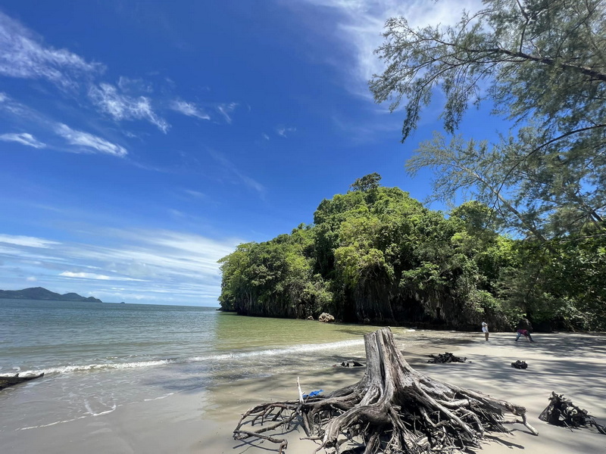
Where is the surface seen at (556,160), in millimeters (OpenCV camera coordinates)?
(6437, -1684, 7562)

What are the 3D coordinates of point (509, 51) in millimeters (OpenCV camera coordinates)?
(4296, -3665, 6195)

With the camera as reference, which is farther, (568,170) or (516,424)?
(568,170)

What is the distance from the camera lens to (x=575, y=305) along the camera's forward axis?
1479cm

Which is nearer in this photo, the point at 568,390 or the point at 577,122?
the point at 568,390

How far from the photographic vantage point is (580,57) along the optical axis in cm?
570

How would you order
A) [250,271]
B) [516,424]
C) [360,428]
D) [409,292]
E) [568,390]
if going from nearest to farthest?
[360,428], [516,424], [568,390], [409,292], [250,271]

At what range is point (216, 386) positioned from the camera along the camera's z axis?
627cm

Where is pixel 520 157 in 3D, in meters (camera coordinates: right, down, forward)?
(6.13, -1.96, 8.41)

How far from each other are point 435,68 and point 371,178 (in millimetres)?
46489

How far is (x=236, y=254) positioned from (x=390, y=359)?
44497 millimetres

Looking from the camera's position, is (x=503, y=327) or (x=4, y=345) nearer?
(x=4, y=345)

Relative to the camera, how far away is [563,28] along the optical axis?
566cm

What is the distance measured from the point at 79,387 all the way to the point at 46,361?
12.1ft

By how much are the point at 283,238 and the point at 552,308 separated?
38.4 meters

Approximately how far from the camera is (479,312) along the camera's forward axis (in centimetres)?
2033

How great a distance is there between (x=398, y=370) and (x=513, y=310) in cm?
1733

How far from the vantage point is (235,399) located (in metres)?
5.32

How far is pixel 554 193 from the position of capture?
8375 millimetres

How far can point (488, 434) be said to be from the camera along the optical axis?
3.21 meters

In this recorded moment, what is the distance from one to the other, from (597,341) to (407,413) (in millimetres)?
15594

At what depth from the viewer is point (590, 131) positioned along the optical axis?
712 cm

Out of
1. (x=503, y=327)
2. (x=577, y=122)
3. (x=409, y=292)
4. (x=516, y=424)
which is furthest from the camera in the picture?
(x=409, y=292)
